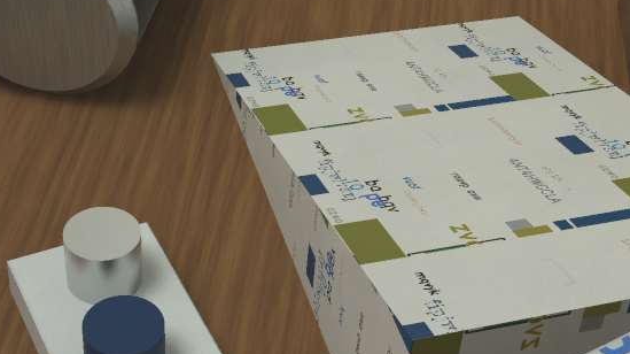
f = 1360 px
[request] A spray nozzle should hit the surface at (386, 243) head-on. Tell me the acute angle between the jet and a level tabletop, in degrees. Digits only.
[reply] 73
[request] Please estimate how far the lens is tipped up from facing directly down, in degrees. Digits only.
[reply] 48
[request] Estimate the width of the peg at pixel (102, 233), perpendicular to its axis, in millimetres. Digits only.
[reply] 17
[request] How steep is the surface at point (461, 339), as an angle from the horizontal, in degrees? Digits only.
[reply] 90
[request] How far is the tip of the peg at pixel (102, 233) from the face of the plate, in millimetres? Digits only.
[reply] 14
